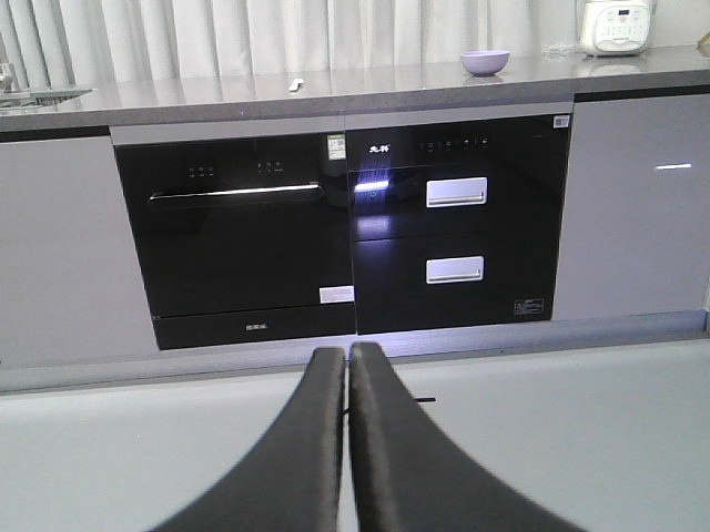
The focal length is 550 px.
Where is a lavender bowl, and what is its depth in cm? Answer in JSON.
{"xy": [484, 62], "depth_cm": 145.3}
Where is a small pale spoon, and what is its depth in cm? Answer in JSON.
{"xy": [295, 84], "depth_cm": 151.2}
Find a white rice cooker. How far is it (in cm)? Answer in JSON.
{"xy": [616, 26], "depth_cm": 166.9}
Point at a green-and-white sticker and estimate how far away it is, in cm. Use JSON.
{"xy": [334, 143], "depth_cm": 140.6}
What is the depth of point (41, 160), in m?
1.376
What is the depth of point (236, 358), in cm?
165.4
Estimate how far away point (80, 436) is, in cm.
145.3
